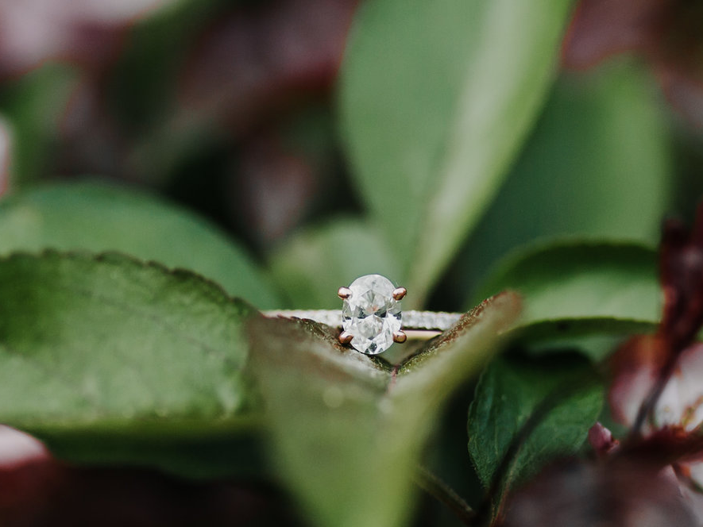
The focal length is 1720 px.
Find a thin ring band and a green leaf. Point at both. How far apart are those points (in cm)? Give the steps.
Thin ring band: pixel (405, 320), depth: about 14.7 cm
Green leaf: pixel (8, 359), depth: about 13.3 cm
Offset across the image: about 3.1 cm
Depth offset = 14.7 - 13.3 = 1.4 cm
Total distance = sqrt(offset across the image^2 + depth offset^2) = sqrt(3.1^2 + 1.4^2) = 3.4 cm
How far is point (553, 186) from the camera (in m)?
0.19
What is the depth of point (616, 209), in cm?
18.7
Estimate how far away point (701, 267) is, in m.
0.12
